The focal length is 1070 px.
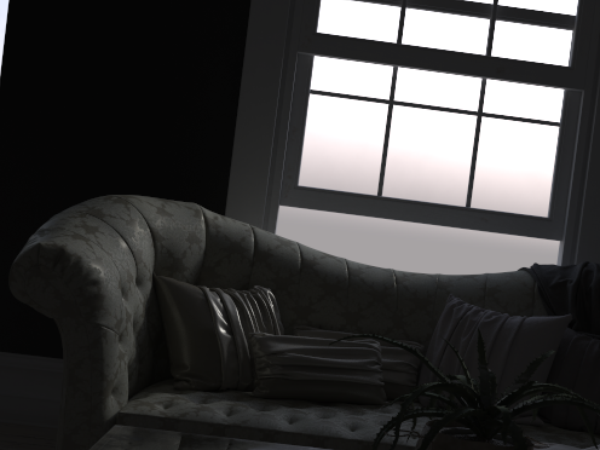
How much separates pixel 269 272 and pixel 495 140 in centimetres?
138

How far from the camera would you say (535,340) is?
4.07 m

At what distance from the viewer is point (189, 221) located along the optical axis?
436cm

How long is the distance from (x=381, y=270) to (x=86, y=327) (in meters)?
1.53

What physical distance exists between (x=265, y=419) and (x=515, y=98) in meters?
2.29

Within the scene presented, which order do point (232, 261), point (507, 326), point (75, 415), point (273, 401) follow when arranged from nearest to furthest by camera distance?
point (75, 415) < point (273, 401) < point (507, 326) < point (232, 261)

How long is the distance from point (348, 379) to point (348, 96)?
165cm

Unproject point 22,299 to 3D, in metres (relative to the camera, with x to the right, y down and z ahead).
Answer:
(-0.89, 0.24, 3.53)

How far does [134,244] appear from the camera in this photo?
400 cm

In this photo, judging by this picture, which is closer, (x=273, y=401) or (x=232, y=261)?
(x=273, y=401)

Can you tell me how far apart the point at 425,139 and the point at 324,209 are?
0.59 metres

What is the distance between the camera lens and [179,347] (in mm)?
4005

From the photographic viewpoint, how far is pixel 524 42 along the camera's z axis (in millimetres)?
5048

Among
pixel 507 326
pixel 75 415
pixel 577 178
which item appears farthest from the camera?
pixel 577 178

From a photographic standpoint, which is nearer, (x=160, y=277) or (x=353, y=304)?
(x=160, y=277)

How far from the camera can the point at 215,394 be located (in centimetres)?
387

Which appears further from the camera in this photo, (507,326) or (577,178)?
(577,178)

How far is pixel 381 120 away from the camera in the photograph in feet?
16.8

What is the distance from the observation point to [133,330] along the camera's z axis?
3.92m

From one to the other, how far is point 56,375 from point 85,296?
5.82 feet

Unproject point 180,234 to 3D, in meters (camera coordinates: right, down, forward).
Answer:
(-0.47, 0.04, 4.28)

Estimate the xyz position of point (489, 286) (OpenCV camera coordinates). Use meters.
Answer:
(0.81, 0.26, 4.52)

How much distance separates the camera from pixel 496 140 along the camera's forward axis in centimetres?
511
